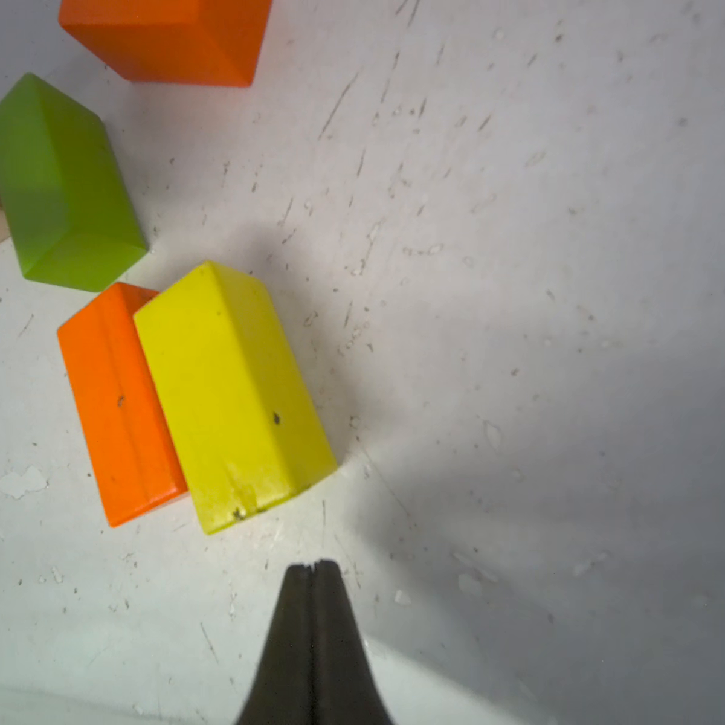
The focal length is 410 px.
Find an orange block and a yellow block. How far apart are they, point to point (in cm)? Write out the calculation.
Orange block: at (116, 399), depth ≈ 11.5 cm
Yellow block: at (249, 439), depth ≈ 9.7 cm
Offset across the image ≈ 4.1 cm
Depth offset = 11.5 - 9.7 = 1.8 cm
Distance = sqrt(offset across the image^2 + depth offset^2) = sqrt(4.1^2 + 1.8^2) = 4.5 cm
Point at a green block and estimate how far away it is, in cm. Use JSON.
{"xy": [80, 243], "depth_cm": 13.2}
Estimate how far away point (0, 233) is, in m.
0.183
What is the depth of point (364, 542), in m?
0.116
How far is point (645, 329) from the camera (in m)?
0.092
